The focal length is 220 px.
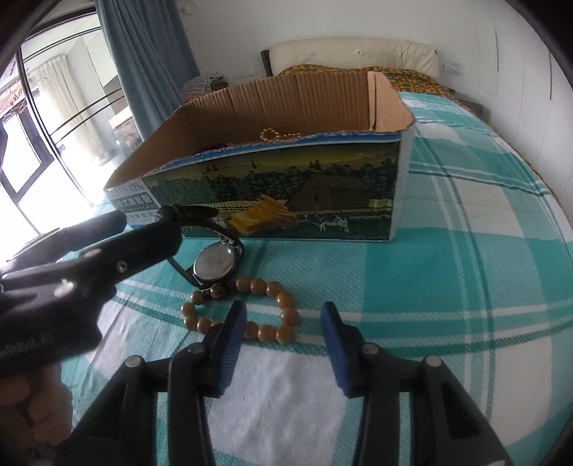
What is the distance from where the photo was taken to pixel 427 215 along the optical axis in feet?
0.518

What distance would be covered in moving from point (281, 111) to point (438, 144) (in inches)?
8.93

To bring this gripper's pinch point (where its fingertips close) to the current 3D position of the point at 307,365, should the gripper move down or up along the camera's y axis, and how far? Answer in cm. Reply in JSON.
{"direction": "down", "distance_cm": 3.2}

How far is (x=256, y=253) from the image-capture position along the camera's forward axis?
17.5cm

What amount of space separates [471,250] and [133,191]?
0.294 metres

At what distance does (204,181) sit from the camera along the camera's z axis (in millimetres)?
140

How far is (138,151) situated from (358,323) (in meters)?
0.310

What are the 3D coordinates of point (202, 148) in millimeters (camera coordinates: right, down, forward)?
(-138, -171, 335)

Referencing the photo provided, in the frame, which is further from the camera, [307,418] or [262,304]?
[262,304]

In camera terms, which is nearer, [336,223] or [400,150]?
[400,150]

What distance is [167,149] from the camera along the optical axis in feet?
0.884

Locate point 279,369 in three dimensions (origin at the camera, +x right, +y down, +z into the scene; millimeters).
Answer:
(-2, 72, 116)

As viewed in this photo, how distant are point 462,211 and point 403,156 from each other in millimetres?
113

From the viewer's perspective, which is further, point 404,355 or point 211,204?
point 211,204

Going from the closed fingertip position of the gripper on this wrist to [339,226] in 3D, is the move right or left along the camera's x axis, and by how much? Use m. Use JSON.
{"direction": "right", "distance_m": 0.039}

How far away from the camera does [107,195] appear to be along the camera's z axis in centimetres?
17.6

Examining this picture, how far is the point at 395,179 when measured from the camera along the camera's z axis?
0.111 metres

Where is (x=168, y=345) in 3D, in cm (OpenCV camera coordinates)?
(-8.6, 7.4, 13.9)

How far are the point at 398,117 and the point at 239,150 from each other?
0.123 meters

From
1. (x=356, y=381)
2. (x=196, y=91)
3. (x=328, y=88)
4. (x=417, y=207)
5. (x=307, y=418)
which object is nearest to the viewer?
(x=356, y=381)

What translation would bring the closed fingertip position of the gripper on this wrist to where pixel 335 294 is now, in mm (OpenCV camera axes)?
(33, -6, 9)

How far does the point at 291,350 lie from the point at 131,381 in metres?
0.092

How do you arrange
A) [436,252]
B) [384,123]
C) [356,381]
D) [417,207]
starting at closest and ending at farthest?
1. [356,381]
2. [436,252]
3. [417,207]
4. [384,123]

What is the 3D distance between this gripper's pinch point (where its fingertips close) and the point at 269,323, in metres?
0.017

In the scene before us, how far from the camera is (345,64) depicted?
141.9 cm

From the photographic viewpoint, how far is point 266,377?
4.50 inches

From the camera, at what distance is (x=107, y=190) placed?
6.60 inches
